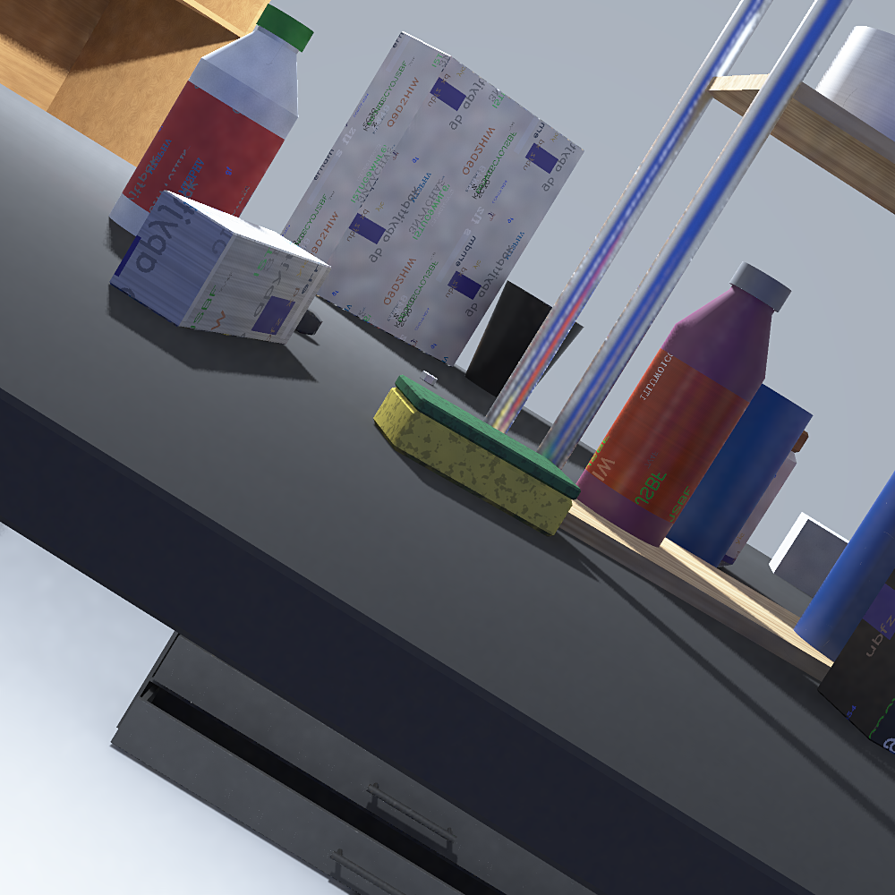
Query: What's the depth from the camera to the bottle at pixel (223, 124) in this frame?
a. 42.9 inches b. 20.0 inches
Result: a.
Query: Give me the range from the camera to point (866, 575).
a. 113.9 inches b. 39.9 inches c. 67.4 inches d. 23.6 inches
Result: b.
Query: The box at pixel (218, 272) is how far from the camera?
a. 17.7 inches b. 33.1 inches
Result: b.
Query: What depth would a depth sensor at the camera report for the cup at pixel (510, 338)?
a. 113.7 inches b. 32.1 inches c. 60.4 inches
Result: c.
